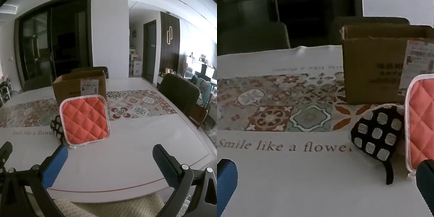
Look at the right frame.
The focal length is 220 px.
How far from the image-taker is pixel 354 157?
0.354 metres

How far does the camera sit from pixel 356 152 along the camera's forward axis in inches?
14.33

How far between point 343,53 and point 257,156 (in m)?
0.261

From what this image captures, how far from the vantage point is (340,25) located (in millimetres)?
919

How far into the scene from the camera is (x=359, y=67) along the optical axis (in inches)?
17.23

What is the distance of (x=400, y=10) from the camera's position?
151.8cm

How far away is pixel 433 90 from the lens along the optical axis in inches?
11.51

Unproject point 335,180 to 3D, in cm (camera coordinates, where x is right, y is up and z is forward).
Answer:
(1.5, -11.0, 31.6)

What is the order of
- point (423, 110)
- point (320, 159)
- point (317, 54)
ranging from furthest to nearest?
point (317, 54)
point (320, 159)
point (423, 110)

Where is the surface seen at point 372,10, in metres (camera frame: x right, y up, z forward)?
(0.368, 0.767, 1.548)

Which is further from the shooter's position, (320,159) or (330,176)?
(320,159)

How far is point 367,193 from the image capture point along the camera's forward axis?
28.9 cm

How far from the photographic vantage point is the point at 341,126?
0.431 metres

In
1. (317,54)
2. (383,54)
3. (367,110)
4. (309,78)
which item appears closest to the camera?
(383,54)

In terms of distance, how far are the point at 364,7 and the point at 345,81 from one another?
133.0 cm

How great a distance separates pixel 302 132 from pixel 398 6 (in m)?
1.509

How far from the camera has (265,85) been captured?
630 millimetres

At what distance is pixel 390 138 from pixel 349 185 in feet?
0.301

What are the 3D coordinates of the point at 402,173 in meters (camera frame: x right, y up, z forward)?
(0.119, -0.102, 0.311)

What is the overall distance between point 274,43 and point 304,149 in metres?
0.732

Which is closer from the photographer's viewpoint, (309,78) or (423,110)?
(423,110)

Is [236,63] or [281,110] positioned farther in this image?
[236,63]

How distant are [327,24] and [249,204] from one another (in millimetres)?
1763
